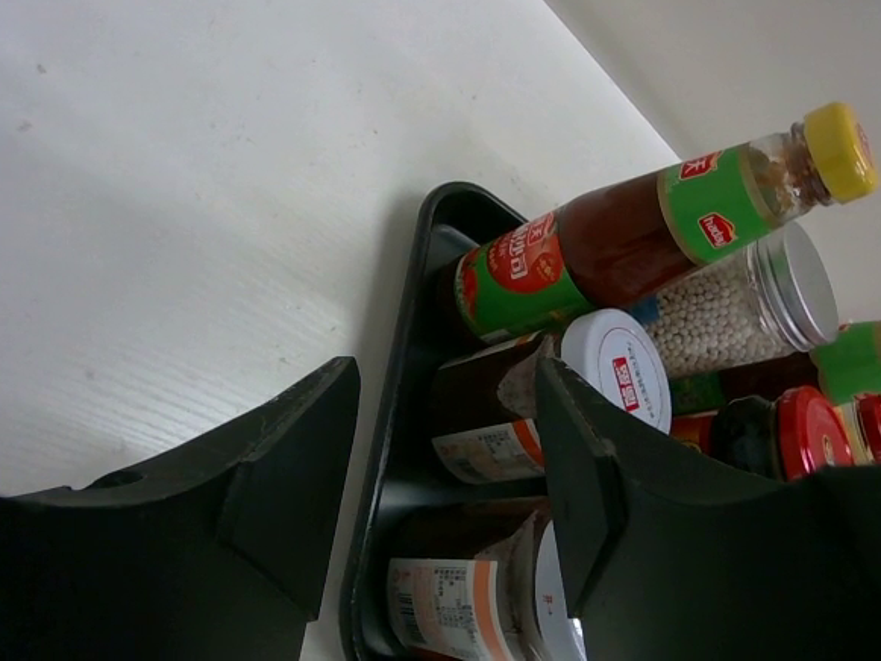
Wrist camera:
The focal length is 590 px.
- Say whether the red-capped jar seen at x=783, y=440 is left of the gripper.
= Nope.
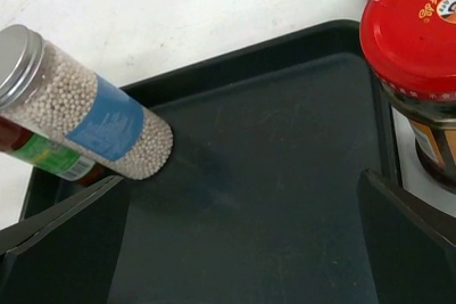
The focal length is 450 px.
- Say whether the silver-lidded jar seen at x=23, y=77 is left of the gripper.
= Yep.
